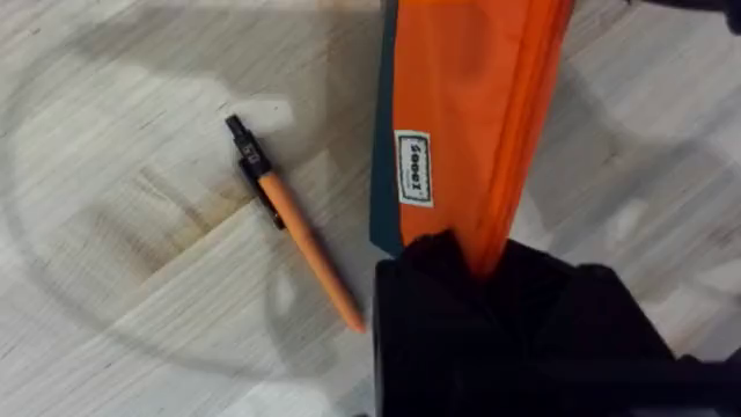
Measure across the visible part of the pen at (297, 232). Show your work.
True size ≈ 14.5 cm
Edge pixels: (226, 119), (360, 331)
Apparent size = √((360 − 226)² + (331 − 119)²) = 251 px
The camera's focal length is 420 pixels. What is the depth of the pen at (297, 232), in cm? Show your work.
Distance = focal length × true size ÷ apparent size = 420 × 14.5 ÷ 251 = 24.3 cm
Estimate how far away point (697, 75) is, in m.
0.287
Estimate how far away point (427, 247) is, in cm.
17.4
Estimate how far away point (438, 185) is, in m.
0.187
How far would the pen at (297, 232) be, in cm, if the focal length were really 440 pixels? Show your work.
Distance = focal length × true size ÷ apparent size = 440 × 14.5 ÷ 251 = 25.4 cm
